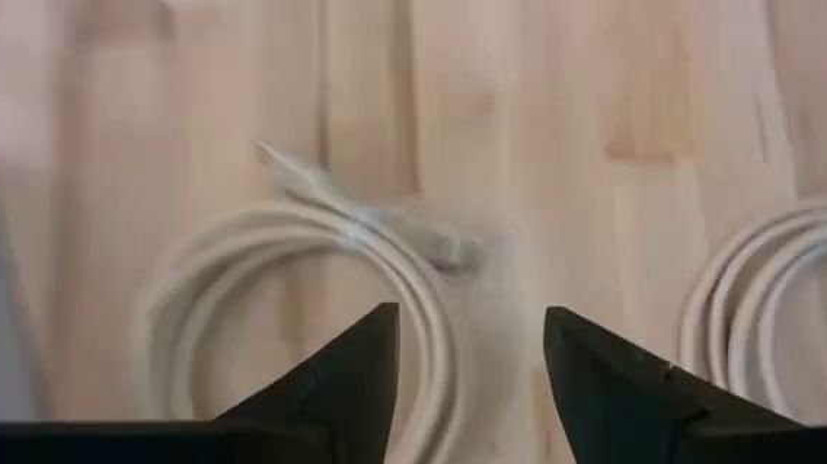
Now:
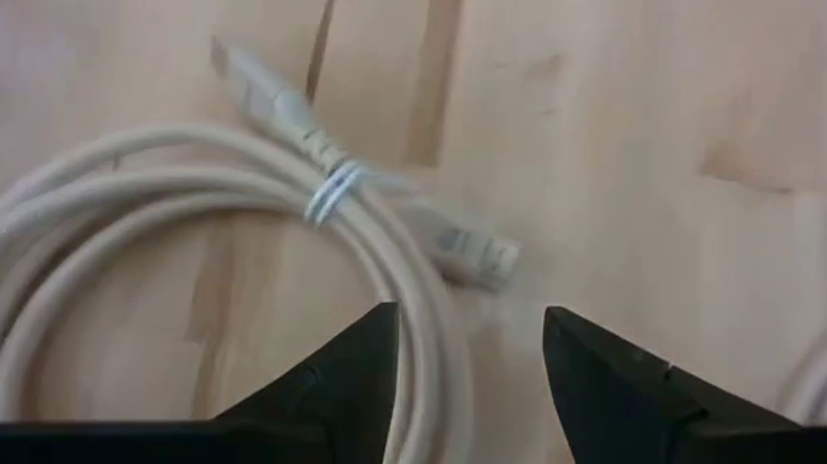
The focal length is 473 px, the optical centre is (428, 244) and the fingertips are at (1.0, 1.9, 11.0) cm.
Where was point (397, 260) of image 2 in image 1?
[408, 267]
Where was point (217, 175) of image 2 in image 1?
[281, 234]
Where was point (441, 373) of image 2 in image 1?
[450, 348]
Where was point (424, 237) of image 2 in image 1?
[422, 246]
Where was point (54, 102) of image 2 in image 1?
[154, 202]
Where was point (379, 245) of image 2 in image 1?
[394, 259]
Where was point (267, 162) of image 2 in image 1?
[309, 219]
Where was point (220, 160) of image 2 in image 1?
[277, 222]
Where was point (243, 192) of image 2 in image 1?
[298, 241]
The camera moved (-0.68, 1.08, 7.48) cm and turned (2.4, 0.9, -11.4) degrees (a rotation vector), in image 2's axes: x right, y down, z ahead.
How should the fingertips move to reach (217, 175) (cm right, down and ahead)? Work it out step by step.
In image 1: (281, 234)
Lens distortion: small
Without the rotation = (281, 234) rotated by (-2.4, -0.9, 11.4) degrees = (276, 224)
Disparity in x = 276 - 217 = 59 px
Pixels from centre = 276 - 428 = -152 px
Depth = (focal length * move right - pixels from centre * move ahead) / disparity = (473 * (-0.68) - (-152) * 7.48) / 59 = (-321.64 - (-1136.96)) / 59 = 815.32 / 59 = 13.8 cm
Right of the camera = (x - centre x) * depth / focal length = (217 - 428) * 13.8 / 473 = -6.2 cm
Down from the camera = (y - centre y) * depth / focal length = (175 - 244) * 13.8 / 473 = -2.0 cm
Offset = (right, down, depth) - fingertips = (-6.2, -2.0, 13.8) - (1.0, 1.9, 11.0) = (-7.2, -3.9, 2.8) cm
If I closed now, would that point be between the fingertips? no
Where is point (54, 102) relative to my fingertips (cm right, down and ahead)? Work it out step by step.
In image 1: (154, 202)
Lens distortion: small
Without the rotation = (154, 202) rotated by (-2.4, -0.9, 11.4) degrees = (157, 167)
Disparity in x = 157 - 54 = 103 px
Pixels from centre = 157 - 428 = -271 px
Depth = (focal length * move right - pixels from centre * move ahead) / disparity = (473 * (-0.68) - (-271) * 7.48) / 103 = (-321.64 - (-2027.08)) / 103 = 1705.44 / 103 = 16.6 cm
Right of the camera ~ -13.3 cm
Down from the camera ~ -5.1 cm
Offset = (right, down, depth) - fingertips = (-13.3, -5.1, 16.6) - (1.0, 1.9, 11.0) = (-14.3, -7.0, 5.6) cm
If I closed now, would that point be between the fingertips? no
